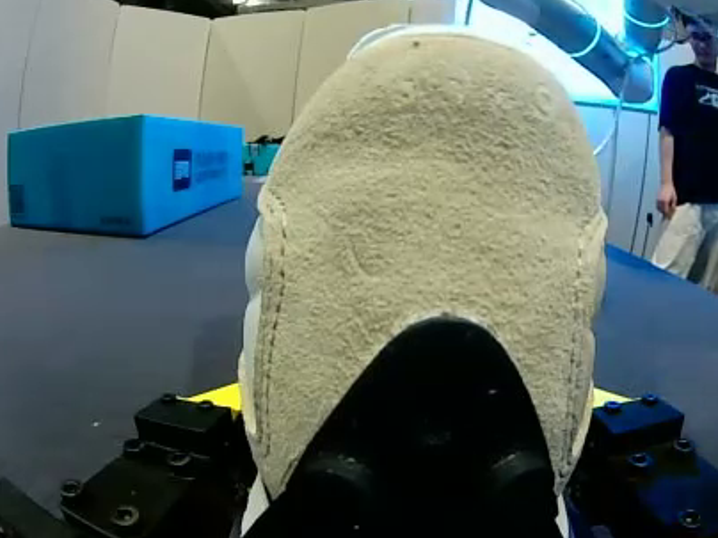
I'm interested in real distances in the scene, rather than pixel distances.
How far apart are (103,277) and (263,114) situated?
2.47 metres

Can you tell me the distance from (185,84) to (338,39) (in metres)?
1.19

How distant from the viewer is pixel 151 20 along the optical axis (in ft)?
6.28

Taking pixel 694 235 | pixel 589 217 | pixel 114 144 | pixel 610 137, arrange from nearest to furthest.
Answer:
pixel 589 217
pixel 114 144
pixel 694 235
pixel 610 137

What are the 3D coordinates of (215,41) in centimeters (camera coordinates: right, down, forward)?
(-117.5, -169.8, 236.8)

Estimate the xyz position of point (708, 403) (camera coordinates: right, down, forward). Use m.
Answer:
(0.177, 0.079, 0.123)

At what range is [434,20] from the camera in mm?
1892

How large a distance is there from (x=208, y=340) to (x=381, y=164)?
17.9cm

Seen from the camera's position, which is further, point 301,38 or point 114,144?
point 301,38

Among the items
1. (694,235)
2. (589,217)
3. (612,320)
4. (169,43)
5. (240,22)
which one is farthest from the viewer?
(240,22)

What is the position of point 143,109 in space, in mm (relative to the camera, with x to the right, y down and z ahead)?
(-1526, -1033, 2103)

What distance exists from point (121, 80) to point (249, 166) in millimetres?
1237

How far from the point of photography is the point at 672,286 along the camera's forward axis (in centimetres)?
30.2

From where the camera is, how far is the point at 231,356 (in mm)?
188

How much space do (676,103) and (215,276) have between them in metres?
1.66

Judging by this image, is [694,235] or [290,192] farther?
[694,235]

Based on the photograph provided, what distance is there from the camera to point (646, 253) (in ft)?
6.23

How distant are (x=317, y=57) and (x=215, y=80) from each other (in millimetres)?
844

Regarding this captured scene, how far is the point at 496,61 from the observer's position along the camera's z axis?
2.09 inches

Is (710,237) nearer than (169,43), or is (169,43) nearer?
(710,237)

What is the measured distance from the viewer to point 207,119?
2542 millimetres

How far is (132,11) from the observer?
5.773ft

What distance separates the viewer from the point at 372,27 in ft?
6.69
